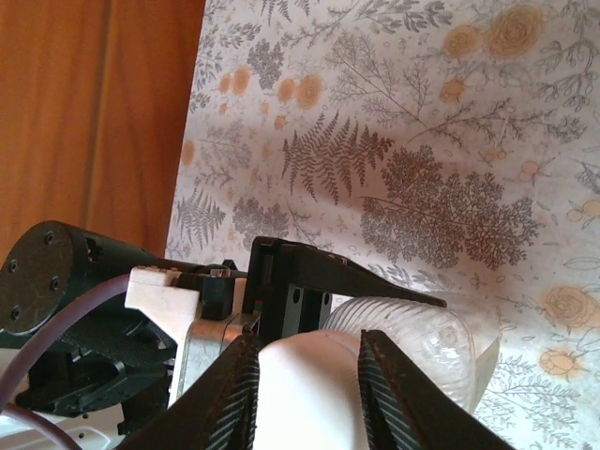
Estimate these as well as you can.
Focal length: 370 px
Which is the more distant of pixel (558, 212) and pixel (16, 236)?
Pixel (16, 236).
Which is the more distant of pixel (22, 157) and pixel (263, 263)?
Pixel (22, 157).
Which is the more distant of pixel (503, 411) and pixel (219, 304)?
Pixel (503, 411).
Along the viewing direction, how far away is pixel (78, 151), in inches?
23.6 inches.
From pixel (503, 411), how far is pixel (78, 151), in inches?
26.4 inches.
